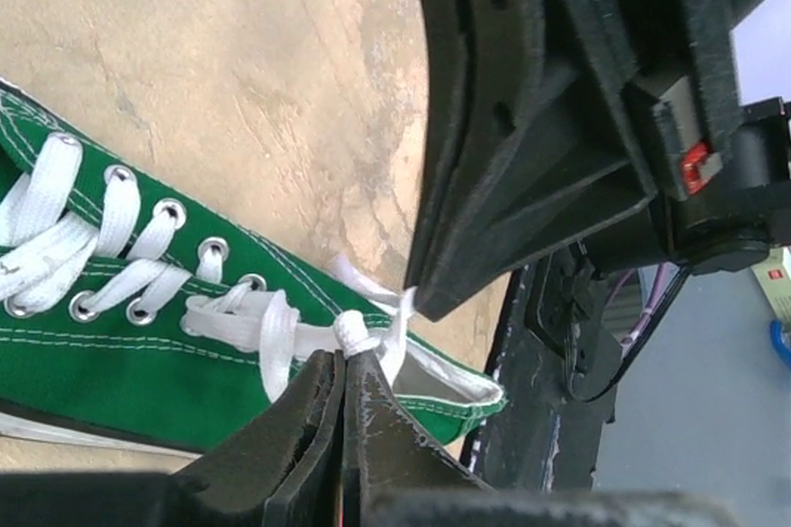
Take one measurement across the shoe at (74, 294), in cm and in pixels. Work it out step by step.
Physical span ≈ 8.2 cm
Edges: (3, 433), (139, 171)
Span in the image = sqrt((139 - 3)^2 + (433 - 171)^2) = 295 px
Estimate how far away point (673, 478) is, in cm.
49.3
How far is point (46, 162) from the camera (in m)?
0.168
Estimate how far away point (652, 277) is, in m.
0.528
